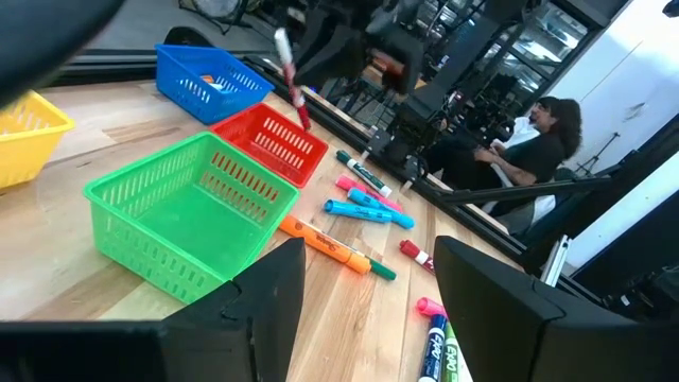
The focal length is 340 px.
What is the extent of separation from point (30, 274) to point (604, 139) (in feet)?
14.595

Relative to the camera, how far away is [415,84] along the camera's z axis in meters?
0.360

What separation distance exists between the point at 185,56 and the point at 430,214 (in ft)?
1.613

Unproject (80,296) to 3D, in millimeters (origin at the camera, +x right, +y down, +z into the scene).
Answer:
(-167, 65, 217)

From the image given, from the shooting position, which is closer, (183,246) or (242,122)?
(183,246)

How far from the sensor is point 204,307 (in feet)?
0.206

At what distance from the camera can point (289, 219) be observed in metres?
0.377

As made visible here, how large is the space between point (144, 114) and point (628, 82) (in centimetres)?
438.6

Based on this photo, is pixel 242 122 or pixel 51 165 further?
pixel 242 122

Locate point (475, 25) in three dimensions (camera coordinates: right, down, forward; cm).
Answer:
(23.6, -29.6, 60.0)

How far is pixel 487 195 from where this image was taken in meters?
0.688

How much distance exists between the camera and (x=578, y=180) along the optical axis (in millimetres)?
631

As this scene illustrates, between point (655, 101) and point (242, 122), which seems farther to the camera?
point (655, 101)

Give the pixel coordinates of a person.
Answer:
(536,143)

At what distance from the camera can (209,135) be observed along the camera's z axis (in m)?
0.333

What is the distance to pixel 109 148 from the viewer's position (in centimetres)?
33.1

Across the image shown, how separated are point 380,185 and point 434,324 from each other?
27.6 cm

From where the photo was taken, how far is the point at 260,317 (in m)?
0.063
